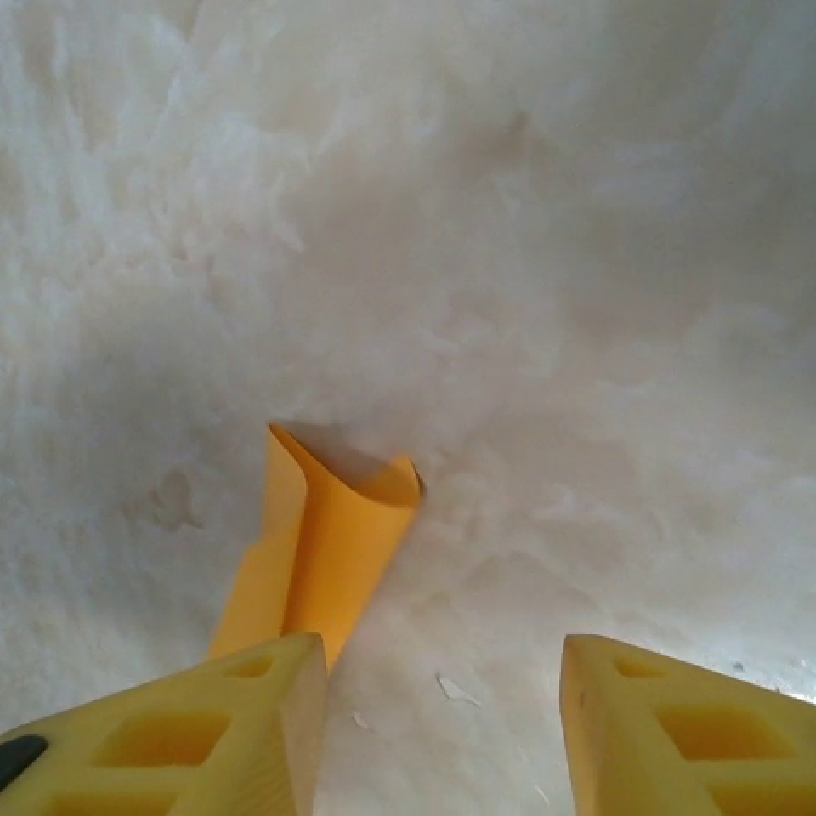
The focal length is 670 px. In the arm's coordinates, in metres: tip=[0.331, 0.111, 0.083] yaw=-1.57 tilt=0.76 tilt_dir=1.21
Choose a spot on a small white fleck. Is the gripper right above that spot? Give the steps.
Small white fleck: pixel (449, 687)
Where the gripper would land: (664, 526)
Error right in the picture ≈ -0.063 m
Error up in the picture ≈ -0.067 m
Picture right, in the arm's axes = (cos(yaw), sin(yaw)) = (cos(-1.57), sin(-1.57)) = (0.001, -1.000)
Picture up, in the arm's axes = (-sin(yaw), cos(yaw)) = (1.000, 0.001)
Move = error right × picture right + error up × picture up = -0.063 × (0.001, -1.000) + (-0.067) × (1.000, 0.001) = (-0.067, 0.063) m
Goal = tip + move = (0.331, 0.111) + (-0.067, 0.063) = (0.264, 0.174) m
Distance to move = √((-0.067)² + 0.063²) = 0.092 m
Lined up (within 0.02 m)? 0.092 ≥ 0.02, so no
